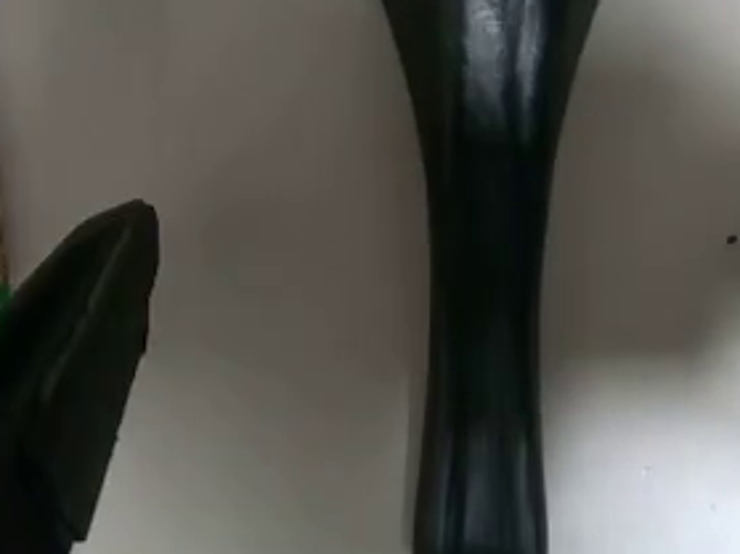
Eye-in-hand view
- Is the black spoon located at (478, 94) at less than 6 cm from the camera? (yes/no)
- no
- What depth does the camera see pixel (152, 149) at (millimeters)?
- 131 mm
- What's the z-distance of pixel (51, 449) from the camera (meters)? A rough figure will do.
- 0.09 m
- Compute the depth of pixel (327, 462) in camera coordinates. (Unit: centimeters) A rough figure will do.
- 14 cm
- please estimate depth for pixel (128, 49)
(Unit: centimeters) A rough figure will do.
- 13 cm
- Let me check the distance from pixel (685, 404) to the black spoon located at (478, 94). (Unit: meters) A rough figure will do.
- 0.06 m
